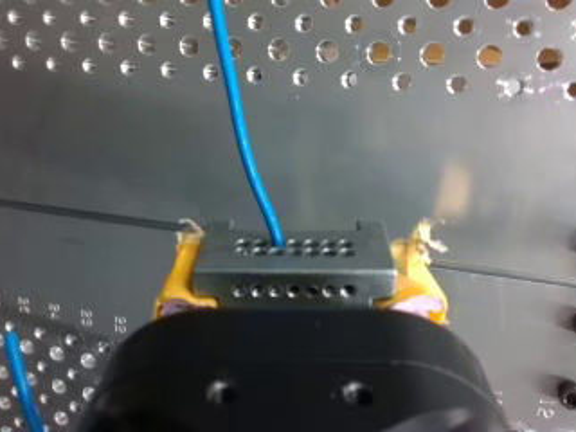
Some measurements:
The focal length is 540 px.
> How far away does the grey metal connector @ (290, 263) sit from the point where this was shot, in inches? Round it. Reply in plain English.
The depth of the grey metal connector @ (290, 263) is 5 inches.
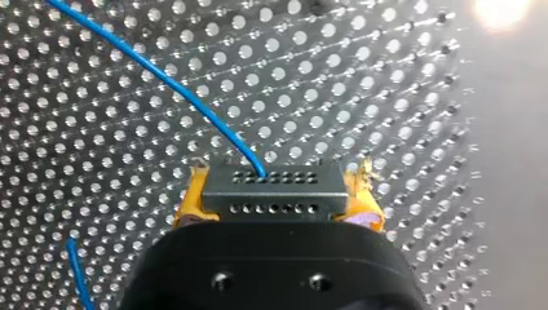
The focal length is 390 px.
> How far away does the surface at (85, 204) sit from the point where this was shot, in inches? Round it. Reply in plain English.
The depth of the surface at (85, 204) is 14 inches.
